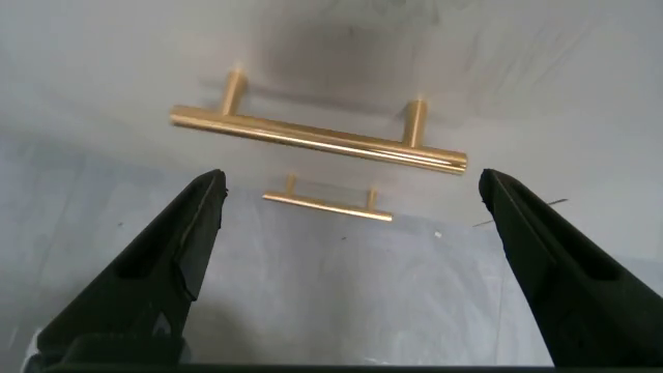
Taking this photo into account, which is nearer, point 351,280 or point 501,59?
point 501,59

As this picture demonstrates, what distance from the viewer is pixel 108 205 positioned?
1.912ft

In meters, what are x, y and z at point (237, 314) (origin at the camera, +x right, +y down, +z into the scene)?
(-0.144, 0.205, 0.533)

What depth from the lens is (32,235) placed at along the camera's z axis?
0.579 m

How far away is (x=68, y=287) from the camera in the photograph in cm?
55.9

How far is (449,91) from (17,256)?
0.732 m

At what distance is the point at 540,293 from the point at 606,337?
0.023 metres

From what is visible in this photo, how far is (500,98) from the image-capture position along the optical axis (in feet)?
0.581

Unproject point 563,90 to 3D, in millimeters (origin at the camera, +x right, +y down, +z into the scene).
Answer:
(113, -45, 163)

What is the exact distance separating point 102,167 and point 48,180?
0.323ft

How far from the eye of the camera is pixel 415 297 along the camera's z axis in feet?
1.713

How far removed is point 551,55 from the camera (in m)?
0.144

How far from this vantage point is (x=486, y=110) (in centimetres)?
18.8

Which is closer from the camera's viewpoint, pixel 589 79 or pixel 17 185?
pixel 589 79

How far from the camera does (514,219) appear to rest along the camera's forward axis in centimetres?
10.5

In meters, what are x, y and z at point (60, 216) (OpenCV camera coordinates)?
(-0.464, 0.055, 0.584)

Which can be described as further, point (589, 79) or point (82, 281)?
point (82, 281)

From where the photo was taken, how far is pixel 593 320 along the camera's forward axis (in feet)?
0.243

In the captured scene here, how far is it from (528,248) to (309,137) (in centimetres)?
11.2

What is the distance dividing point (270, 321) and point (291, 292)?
54 millimetres

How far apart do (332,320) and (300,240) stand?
0.132 metres
